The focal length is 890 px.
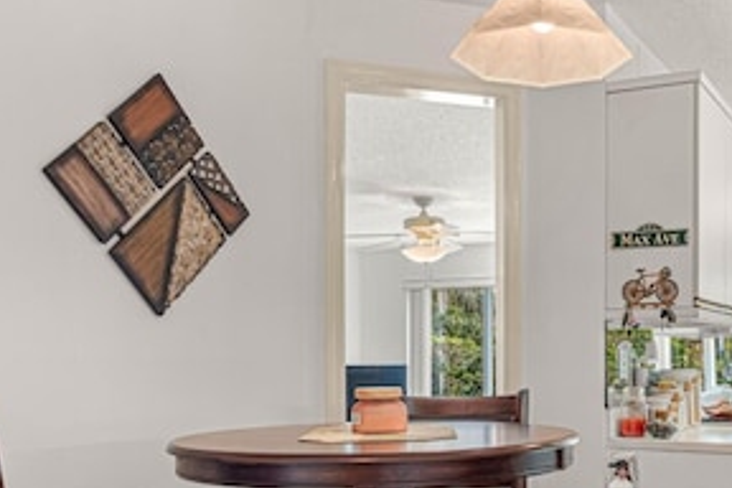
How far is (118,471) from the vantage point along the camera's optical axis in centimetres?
237

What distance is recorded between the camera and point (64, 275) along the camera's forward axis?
2305 millimetres

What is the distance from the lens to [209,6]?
2799 millimetres

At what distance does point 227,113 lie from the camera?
2820 mm

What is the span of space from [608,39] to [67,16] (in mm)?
1290

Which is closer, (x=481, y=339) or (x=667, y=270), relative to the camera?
(x=667, y=270)

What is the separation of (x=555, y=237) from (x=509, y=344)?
0.41 metres

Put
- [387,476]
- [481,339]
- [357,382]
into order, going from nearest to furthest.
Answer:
[387,476] → [357,382] → [481,339]

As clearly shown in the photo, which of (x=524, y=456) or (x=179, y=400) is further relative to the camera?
(x=179, y=400)

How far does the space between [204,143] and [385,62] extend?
2.43 ft

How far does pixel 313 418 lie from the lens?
9.72ft

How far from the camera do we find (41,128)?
7.53 feet

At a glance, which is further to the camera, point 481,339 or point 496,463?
point 481,339

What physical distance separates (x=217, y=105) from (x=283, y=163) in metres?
0.29

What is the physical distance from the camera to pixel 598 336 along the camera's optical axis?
116 inches

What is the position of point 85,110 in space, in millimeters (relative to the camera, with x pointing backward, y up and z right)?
(-2401, 309, -658)

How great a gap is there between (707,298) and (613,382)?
440mm

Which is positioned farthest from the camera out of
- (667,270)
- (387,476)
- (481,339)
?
(481,339)

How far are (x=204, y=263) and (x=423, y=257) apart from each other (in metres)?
4.82

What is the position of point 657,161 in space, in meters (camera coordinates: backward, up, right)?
(-2.92, 0.28, 0.97)

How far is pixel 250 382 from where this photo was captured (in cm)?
278

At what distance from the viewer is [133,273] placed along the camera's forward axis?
2.47m

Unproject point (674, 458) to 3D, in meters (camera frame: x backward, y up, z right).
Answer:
(-2.75, -0.70, 1.00)
